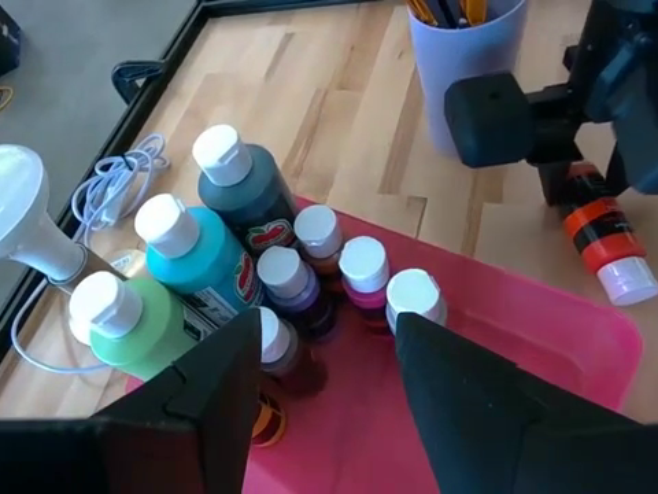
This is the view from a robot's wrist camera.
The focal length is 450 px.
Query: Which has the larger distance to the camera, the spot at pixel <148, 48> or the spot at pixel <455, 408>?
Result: the spot at pixel <148, 48>
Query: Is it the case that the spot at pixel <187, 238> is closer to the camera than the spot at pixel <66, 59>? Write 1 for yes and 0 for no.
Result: 1
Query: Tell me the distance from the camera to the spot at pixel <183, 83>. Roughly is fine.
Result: Around 22 inches.
